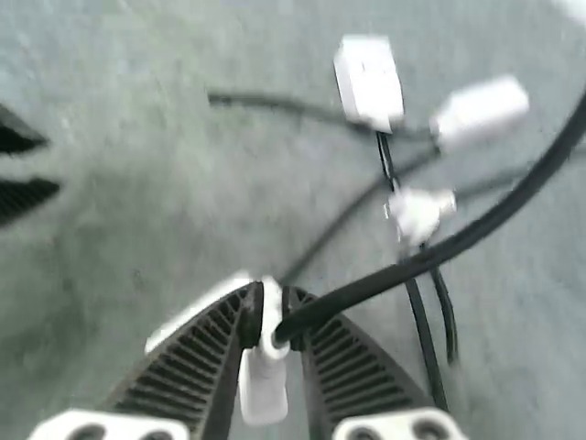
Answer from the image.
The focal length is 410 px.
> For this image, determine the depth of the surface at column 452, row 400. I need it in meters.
0.198 m
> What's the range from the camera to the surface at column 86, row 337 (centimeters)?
17.4 cm
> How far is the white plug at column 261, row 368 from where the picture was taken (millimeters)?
131 mm
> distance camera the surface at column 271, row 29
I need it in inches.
11.1 in
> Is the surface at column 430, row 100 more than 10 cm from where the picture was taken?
yep
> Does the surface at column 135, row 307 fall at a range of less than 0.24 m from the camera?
yep
